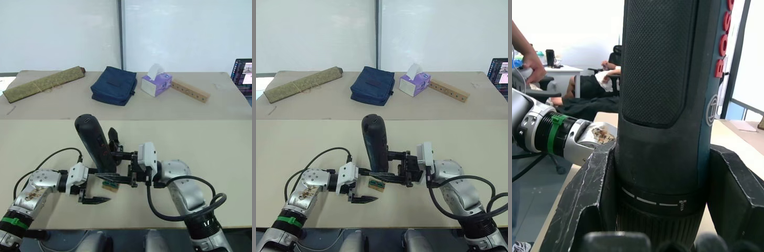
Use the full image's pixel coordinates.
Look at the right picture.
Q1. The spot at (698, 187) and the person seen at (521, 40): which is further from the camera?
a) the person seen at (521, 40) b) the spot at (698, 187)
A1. a

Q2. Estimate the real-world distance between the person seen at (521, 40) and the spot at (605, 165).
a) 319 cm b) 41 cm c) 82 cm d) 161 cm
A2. c

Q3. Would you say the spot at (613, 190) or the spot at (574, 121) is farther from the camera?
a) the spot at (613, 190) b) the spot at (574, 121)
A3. b

